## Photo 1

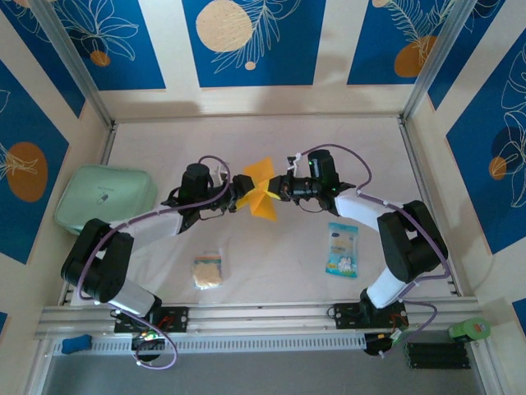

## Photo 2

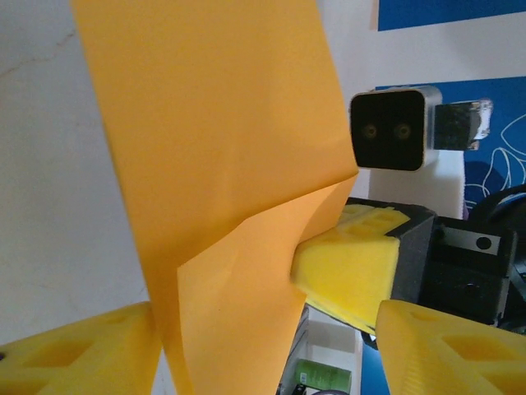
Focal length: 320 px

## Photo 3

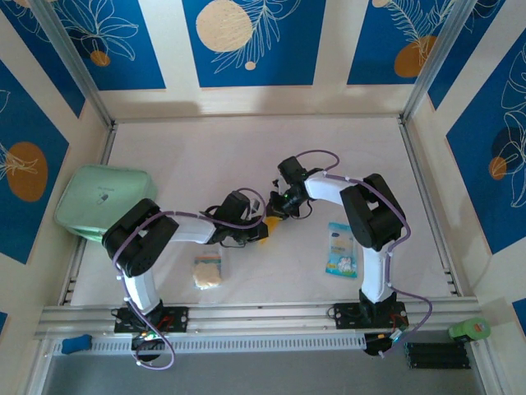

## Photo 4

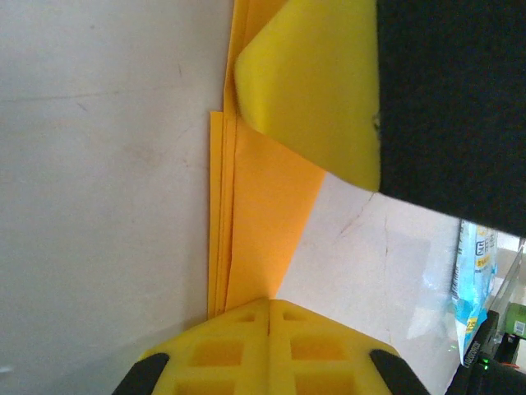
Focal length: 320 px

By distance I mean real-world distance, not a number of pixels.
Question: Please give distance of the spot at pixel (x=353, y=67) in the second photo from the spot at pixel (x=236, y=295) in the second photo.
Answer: 671 mm

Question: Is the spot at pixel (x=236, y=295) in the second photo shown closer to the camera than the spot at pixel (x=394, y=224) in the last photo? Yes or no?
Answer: yes

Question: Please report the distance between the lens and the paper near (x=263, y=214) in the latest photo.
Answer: 88 mm

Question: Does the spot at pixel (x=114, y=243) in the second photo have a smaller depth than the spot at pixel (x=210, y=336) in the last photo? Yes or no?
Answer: no

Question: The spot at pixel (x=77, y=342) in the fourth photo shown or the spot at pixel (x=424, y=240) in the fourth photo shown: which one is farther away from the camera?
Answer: the spot at pixel (x=424, y=240) in the fourth photo shown

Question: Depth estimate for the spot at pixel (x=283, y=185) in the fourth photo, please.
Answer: 91 mm

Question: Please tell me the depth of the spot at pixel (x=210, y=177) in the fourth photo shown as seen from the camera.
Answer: 75 mm

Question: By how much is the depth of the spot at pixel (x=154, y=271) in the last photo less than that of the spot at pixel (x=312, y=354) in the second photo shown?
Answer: 685 mm

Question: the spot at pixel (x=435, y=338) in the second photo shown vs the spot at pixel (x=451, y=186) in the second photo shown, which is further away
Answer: the spot at pixel (x=451, y=186) in the second photo shown

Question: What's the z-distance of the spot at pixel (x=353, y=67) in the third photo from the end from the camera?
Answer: 666 mm

